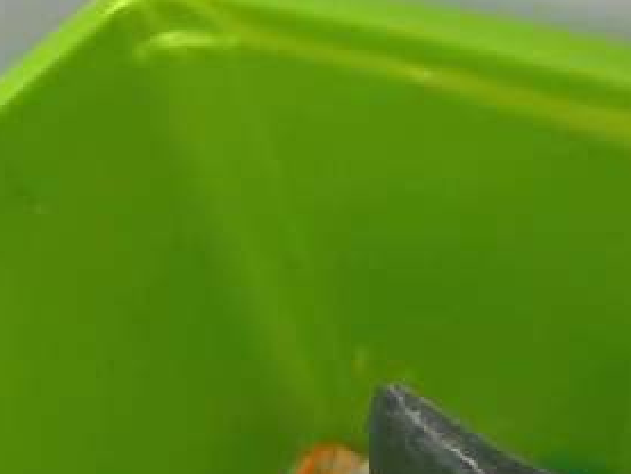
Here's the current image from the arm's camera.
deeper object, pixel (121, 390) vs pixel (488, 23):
pixel (121, 390)
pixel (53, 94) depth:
36.5cm
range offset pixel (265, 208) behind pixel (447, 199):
8.7cm
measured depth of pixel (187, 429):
47.1cm
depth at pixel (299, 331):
48.9cm
